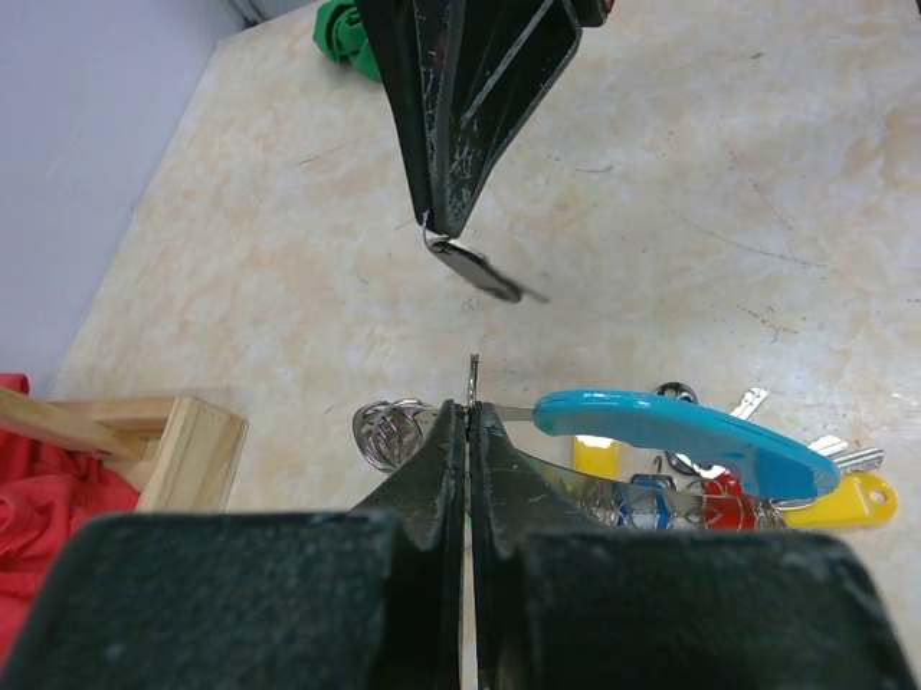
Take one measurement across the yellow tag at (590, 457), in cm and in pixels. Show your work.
True span ≈ 2.2 cm
Edges: (573, 457), (616, 457)
Apparent span = 616 - 573 = 43 px
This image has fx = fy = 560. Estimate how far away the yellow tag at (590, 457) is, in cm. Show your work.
Distance from the camera = focal length · true span / apparent span = 560 · 2.2 / 43 = 28.7 cm
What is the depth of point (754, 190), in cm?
32.0
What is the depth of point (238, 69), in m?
0.676
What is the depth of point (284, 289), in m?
0.453
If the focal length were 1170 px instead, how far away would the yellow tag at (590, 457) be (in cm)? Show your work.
Distance from the camera = focal length · true span / apparent span = 1170 · 2.2 / 43 = 59.9 cm
